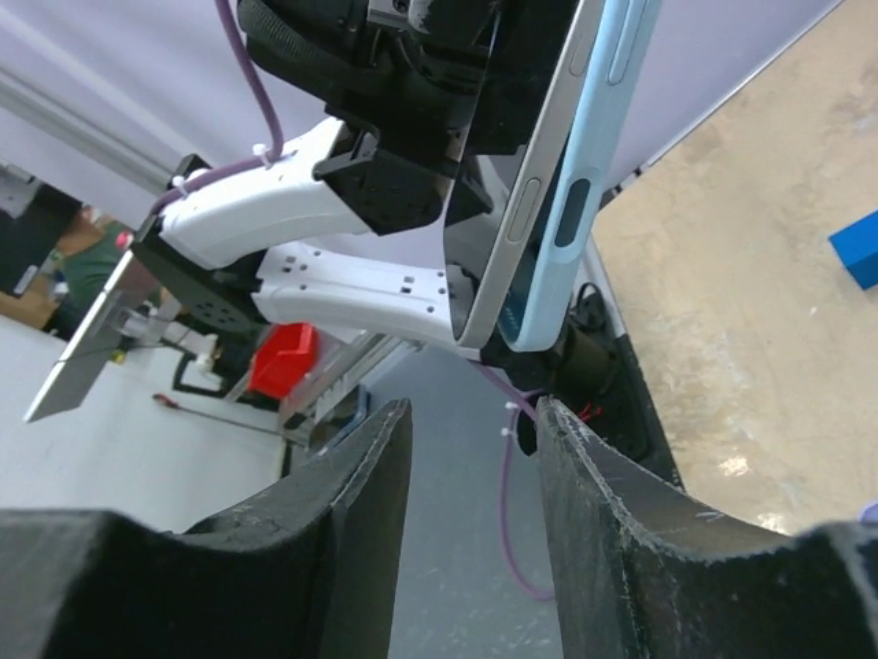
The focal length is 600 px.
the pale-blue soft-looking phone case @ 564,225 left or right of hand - right
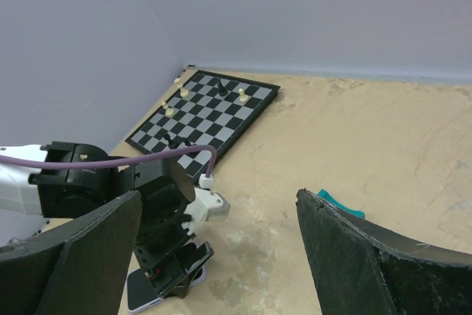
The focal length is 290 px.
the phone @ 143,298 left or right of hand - left
